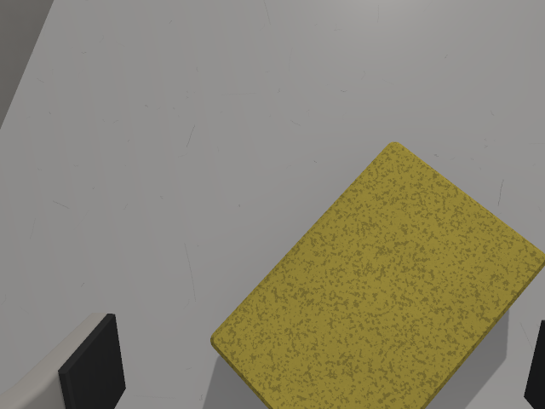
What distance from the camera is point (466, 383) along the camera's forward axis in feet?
0.466

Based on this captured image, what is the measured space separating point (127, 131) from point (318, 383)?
6.14 inches

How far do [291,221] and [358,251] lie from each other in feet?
0.134

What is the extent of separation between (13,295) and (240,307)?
125 millimetres

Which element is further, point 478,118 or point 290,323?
point 478,118

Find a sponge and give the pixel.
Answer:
(379,295)

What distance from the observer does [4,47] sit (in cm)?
37.9

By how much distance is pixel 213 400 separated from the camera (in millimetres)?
152

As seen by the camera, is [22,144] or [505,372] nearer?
[505,372]

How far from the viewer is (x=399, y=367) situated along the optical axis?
0.406 ft

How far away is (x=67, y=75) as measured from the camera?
0.199 m

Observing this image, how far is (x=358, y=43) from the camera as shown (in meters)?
0.182

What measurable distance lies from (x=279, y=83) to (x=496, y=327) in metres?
0.153

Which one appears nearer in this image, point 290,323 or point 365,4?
point 290,323

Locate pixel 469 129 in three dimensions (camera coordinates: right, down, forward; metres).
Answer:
(0.096, -0.037, 0.165)

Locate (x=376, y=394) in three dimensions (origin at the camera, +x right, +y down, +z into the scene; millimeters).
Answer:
(38, 68, 123)

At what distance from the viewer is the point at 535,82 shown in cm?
16.6

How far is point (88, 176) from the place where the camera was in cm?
18.3
